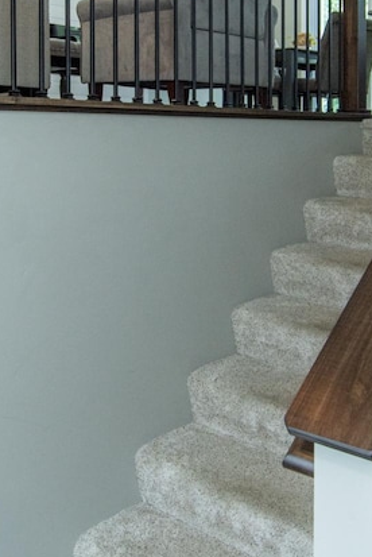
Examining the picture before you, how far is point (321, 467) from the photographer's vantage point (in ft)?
3.69

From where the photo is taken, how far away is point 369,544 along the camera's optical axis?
1.09 metres

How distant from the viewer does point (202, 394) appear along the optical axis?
272cm

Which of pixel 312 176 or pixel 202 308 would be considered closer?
pixel 202 308

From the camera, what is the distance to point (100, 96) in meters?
2.40

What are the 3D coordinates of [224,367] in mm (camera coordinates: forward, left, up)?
(2803, -141, -318)

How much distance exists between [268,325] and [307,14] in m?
1.35

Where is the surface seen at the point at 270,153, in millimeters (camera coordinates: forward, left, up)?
(3067, -348, 520)

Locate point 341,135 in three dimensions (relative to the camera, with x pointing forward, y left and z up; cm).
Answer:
(350, -74, 68)

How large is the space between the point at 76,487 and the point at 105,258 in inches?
27.8

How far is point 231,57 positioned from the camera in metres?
3.24

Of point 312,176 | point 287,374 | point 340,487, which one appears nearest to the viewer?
point 340,487

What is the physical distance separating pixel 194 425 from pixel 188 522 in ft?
1.29

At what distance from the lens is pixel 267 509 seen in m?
2.22

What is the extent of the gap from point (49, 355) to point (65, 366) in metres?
0.08

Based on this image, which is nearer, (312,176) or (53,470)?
(53,470)

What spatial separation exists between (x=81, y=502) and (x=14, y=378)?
0.51 meters

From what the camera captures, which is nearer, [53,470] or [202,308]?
[53,470]

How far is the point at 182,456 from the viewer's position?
2.55m

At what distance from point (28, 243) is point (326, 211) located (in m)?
1.48

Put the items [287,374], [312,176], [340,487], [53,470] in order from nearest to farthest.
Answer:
1. [340,487]
2. [53,470]
3. [287,374]
4. [312,176]

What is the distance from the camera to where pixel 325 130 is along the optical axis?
3.38 meters

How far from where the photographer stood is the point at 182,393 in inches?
108
